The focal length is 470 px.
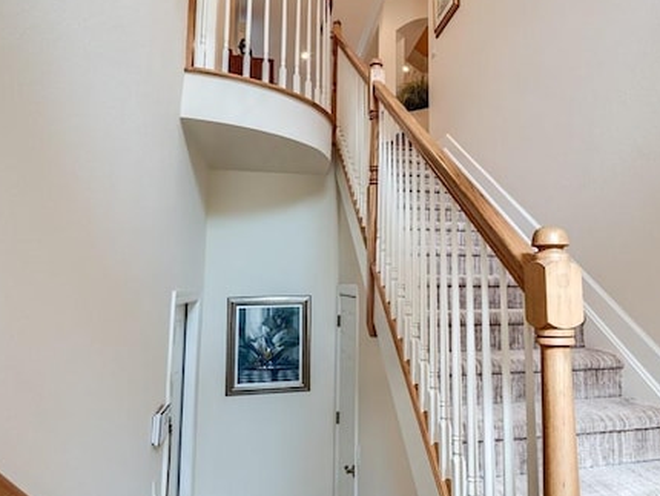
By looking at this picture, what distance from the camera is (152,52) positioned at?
196cm

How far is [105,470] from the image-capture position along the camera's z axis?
1597 millimetres

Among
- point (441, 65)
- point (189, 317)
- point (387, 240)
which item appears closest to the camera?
point (387, 240)

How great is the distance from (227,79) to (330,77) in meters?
1.14

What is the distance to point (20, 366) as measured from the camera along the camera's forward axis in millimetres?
1038

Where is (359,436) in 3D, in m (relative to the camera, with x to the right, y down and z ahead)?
(0.21, 1.21, 3.07)

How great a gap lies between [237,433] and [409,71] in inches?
198

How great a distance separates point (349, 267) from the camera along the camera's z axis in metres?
3.48

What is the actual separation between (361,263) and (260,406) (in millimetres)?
1821

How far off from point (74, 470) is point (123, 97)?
1.11 meters

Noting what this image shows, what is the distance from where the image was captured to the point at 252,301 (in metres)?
3.91

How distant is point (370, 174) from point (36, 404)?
1.70 m

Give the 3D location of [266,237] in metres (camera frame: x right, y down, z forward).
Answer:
(-0.51, -0.10, 3.98)

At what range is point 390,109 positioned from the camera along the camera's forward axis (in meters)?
2.07

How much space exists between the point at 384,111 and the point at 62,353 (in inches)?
65.3

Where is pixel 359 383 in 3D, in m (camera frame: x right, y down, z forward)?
(0.21, 0.86, 3.04)

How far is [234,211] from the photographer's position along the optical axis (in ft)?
13.0

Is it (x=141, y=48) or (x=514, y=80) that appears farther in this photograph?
(x=514, y=80)

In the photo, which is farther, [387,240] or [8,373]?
[387,240]

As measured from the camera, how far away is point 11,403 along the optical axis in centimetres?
100

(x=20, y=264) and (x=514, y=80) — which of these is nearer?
(x=20, y=264)

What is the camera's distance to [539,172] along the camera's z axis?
2.69 metres

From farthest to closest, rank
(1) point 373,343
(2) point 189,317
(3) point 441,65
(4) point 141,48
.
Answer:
(3) point 441,65, (2) point 189,317, (1) point 373,343, (4) point 141,48
